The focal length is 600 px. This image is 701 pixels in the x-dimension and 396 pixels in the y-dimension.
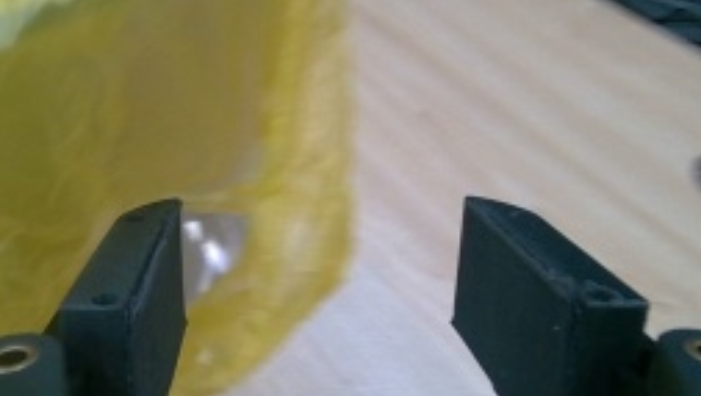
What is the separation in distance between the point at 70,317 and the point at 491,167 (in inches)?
9.91

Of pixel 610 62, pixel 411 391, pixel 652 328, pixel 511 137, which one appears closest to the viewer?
pixel 411 391

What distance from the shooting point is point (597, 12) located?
0.405m

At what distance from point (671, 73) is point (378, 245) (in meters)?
0.223

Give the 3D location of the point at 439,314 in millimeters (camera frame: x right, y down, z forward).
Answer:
(33, 44, 236)

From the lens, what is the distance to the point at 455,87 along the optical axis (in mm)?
333

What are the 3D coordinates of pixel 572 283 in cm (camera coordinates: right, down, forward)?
(2.6, 1.0, 7.7)

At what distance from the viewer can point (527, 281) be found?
0.084m

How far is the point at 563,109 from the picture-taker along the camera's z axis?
0.333 meters

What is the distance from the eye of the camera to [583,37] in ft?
1.255

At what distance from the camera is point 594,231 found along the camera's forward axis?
27.7 cm

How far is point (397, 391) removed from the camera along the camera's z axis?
0.697ft

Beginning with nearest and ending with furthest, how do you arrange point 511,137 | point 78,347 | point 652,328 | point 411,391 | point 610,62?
point 78,347, point 411,391, point 652,328, point 511,137, point 610,62

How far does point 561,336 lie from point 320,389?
0.479ft

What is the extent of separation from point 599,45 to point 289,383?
0.933 ft

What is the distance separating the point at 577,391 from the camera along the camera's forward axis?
0.249 feet

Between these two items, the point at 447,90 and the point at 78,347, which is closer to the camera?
the point at 78,347

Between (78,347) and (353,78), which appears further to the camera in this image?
(353,78)

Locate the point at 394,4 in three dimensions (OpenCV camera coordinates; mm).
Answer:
(26, -122, 384)

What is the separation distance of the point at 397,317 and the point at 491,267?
0.470 feet

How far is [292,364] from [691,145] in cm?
23.7

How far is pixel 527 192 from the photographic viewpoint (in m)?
0.287

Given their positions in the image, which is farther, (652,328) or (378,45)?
(378,45)
